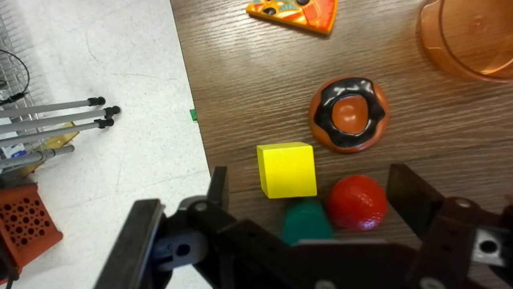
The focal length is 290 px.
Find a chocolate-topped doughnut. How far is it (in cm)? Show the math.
Location: (349, 114)
Endpoints: (308, 114), (389, 114)
Apparent size = 389 - 308 = 81 px
True size ≈ 5.8 cm
Depth = focal length * true size / apparent size = 290 * 5.8 / 81 = 20.8 cm
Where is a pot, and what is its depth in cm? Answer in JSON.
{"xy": [430, 30], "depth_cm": 19.0}
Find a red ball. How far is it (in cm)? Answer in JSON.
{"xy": [358, 202], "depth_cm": 21.7}
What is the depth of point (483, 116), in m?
0.227
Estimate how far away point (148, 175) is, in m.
1.050
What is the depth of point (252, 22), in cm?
24.5
